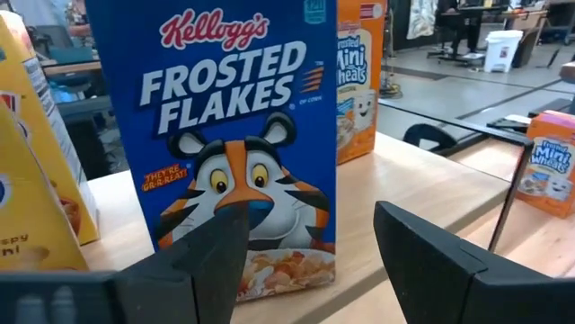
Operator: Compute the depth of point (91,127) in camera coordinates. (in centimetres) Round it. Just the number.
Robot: 223
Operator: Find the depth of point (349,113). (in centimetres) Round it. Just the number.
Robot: 22
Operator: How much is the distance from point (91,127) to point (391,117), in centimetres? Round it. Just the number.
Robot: 284
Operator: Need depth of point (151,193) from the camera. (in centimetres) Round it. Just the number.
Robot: 10
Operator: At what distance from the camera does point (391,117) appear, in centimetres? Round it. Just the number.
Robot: 321
